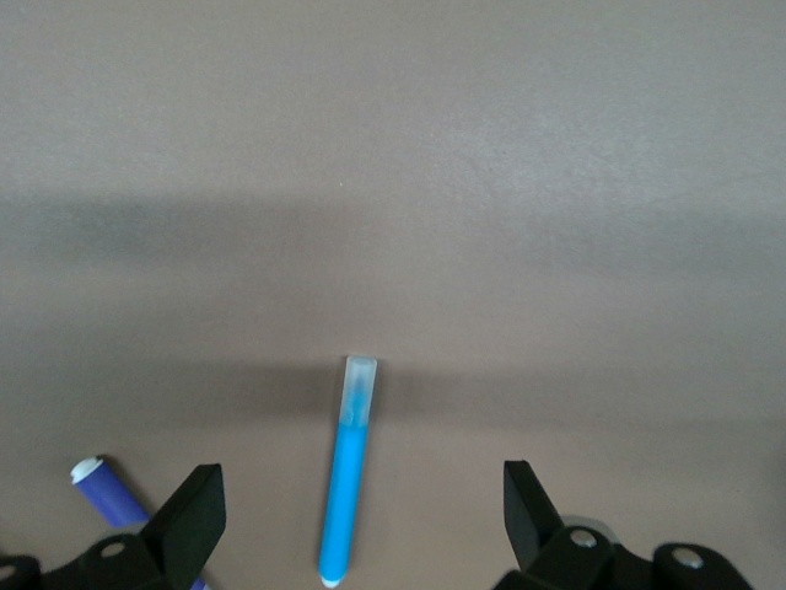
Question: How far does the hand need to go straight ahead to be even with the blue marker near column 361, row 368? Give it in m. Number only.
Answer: 0.080

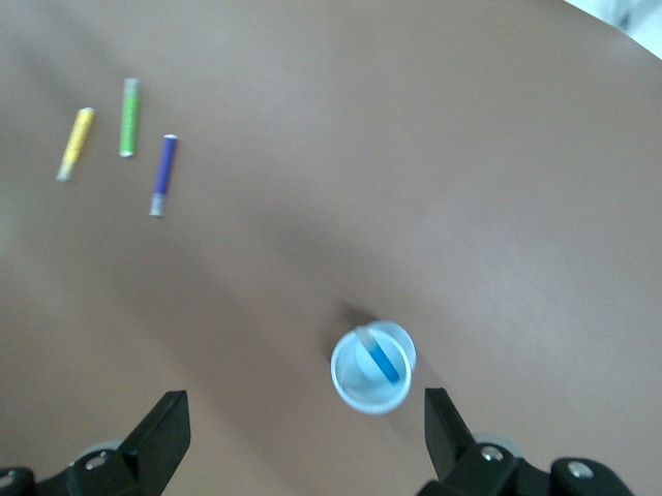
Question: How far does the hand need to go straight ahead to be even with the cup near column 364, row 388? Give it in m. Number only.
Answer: 0.310

